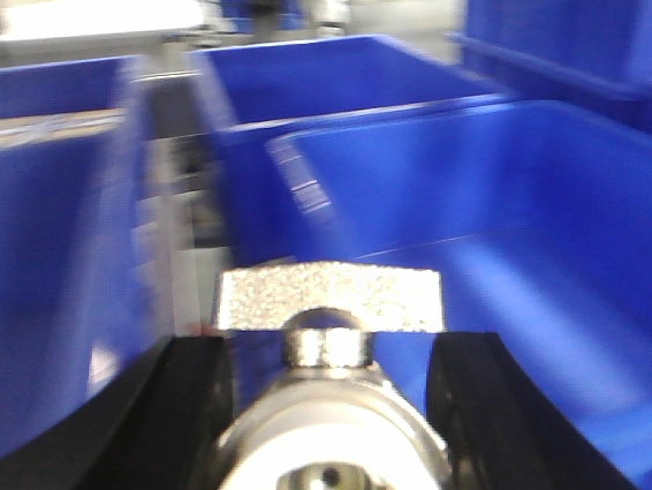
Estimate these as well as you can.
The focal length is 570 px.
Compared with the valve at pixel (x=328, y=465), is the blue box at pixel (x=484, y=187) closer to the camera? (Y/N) N
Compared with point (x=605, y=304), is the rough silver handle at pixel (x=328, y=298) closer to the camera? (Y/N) Y
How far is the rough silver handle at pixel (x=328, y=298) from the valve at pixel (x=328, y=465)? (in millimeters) 29 mm
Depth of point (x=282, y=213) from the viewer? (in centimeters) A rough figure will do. 59 cm
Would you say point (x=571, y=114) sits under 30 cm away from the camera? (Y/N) N
